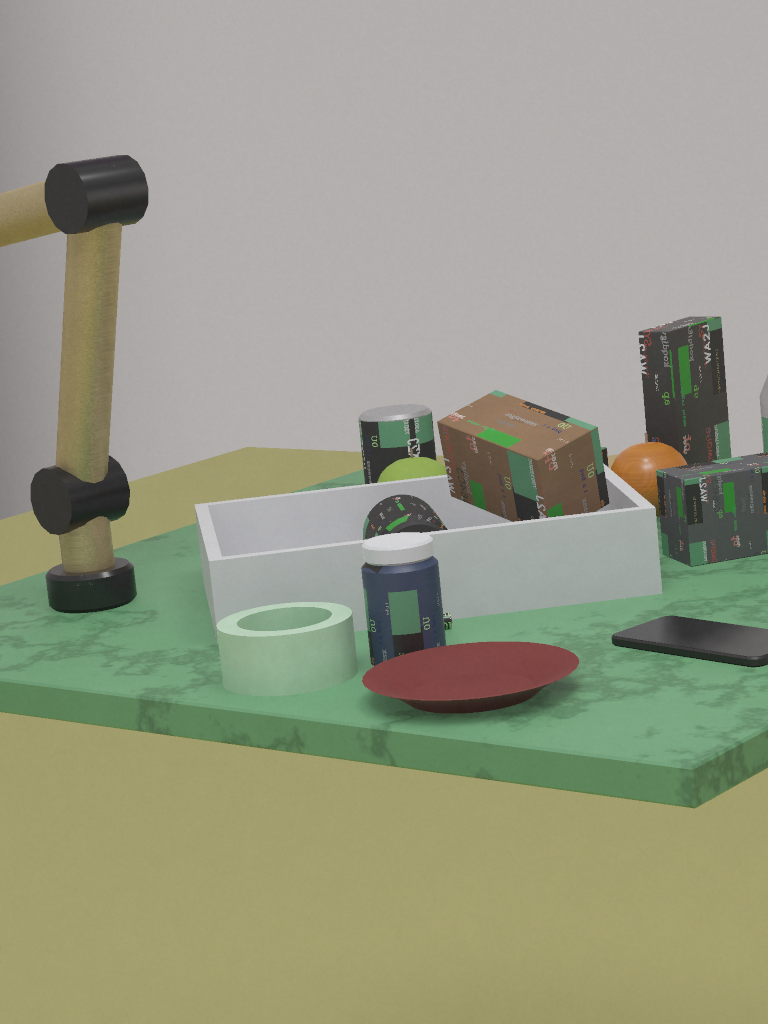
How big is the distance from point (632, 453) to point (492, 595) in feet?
1.176

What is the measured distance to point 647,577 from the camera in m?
2.264

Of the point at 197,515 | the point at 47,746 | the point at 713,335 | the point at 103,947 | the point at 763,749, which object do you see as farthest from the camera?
the point at 47,746

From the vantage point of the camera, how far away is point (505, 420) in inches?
91.56

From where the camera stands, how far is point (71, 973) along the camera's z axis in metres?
4.147

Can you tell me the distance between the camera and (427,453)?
104.66 inches

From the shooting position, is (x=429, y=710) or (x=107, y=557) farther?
(x=107, y=557)

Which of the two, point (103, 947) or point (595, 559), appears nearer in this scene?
point (595, 559)

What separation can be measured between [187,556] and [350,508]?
214 mm

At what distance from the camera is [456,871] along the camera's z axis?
14.564 feet

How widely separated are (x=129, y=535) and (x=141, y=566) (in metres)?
4.944

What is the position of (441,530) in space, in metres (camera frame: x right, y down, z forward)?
(0.050, 0.016, 2.312)

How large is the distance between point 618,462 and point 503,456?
296 millimetres

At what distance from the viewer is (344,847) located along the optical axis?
4619 millimetres

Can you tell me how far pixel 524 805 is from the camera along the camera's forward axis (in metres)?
4.751

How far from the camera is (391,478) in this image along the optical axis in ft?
8.466

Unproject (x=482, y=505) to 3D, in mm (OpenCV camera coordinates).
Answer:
(87, -6, 2350)
